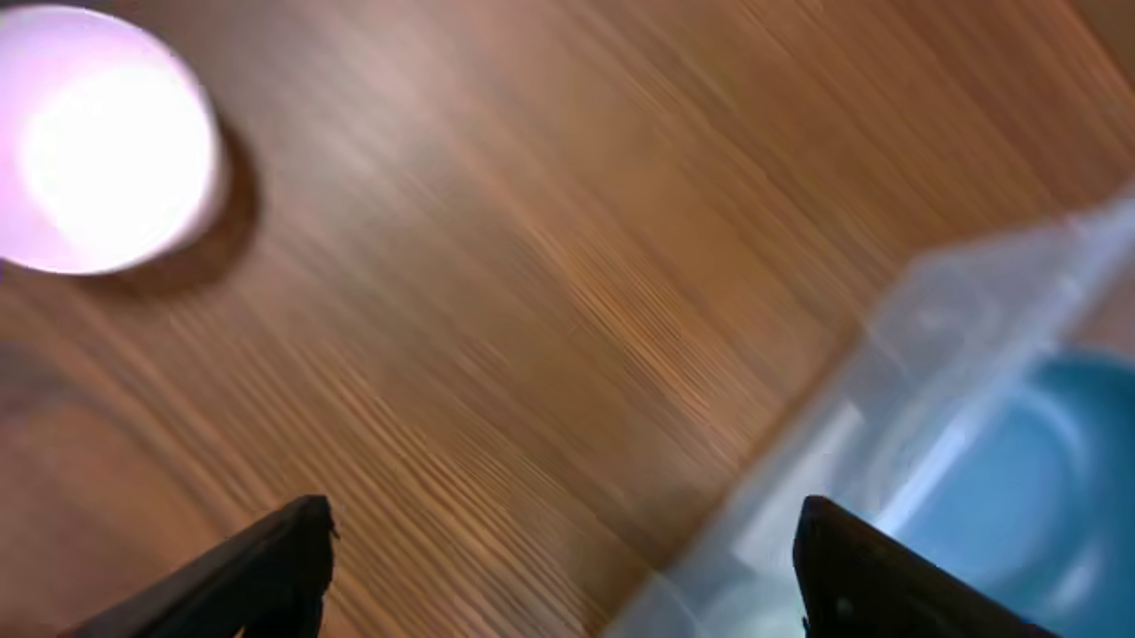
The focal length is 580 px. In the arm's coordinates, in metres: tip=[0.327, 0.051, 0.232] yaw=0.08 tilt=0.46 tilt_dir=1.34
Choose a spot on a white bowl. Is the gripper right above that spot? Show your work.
White bowl: pixel (112, 158)
Spot straight below the gripper: (502, 369)
Error right in the image ≈ -0.208 m
Error up in the image ≈ 0.113 m
Image right, in the arm's axes = (cos(yaw), sin(yaw)) = (cos(0.08), sin(0.08)) = (0.997, 0.080)
Image up, in the arm's axes = (-sin(yaw), cos(yaw)) = (-0.080, 0.997)
Move = error right · image right + error up · image up = -0.208 · (0.997, 0.080) + 0.113 · (-0.080, 0.997) = (-0.216, 0.096) m
New position = tip + move = (0.327, 0.051) + (-0.216, 0.096) = (0.111, 0.147) m
Length of the move = √((-0.216)² + 0.096²) = 0.236 m
Lined up (within 0.02 m)? 0.236 ≥ 0.02, so no
